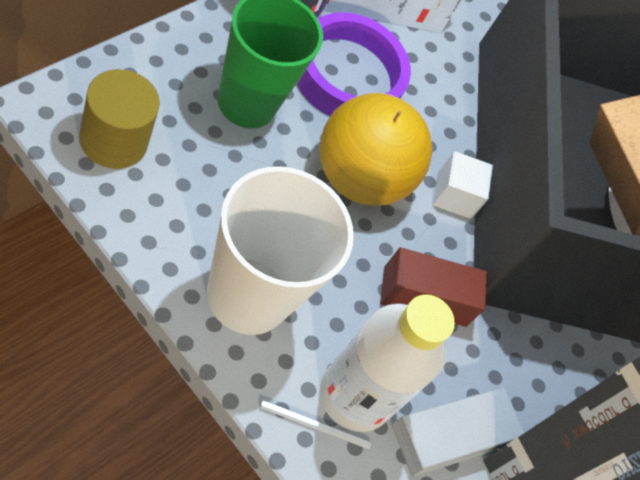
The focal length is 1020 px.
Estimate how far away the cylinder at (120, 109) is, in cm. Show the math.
Physical size: about 7.1 cm
Edge pixels: (106, 167), (130, 71)
Apparent size = sqrt((130 - 106)^2 + (167 - 71)^2) = 99 px
Distance from the camera = focal length * physical size / apparent size = 1020 * 7.1 / 99 = 73.2 cm
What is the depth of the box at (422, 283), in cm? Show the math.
Physical size: about 7.5 cm
Edge pixels: (383, 273), (484, 300)
Apparent size = sqrt((484 - 383)^2 + (300 - 273)^2) = 105 px
Distance from the camera = focal length * physical size / apparent size = 1020 * 7.5 / 105 = 72.9 cm
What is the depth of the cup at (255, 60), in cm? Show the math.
Physical size: about 5.9 cm
Edge pixels: (225, 55), (305, 70)
Apparent size = sqrt((305 - 225)^2 + (70 - 55)^2) = 81 px
Distance from the camera = focal length * physical size / apparent size = 1020 * 5.9 / 81 = 74.3 cm
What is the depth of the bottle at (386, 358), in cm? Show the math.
Physical size: about 5.2 cm
Edge pixels: (359, 331), (419, 391)
Apparent size = sqrt((419 - 359)^2 + (391 - 331)^2) = 85 px
Distance from the camera = focal length * physical size / apparent size = 1020 * 5.2 / 85 = 62.4 cm
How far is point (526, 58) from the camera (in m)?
0.785
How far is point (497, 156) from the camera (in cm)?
79.4
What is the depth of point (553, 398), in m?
0.753
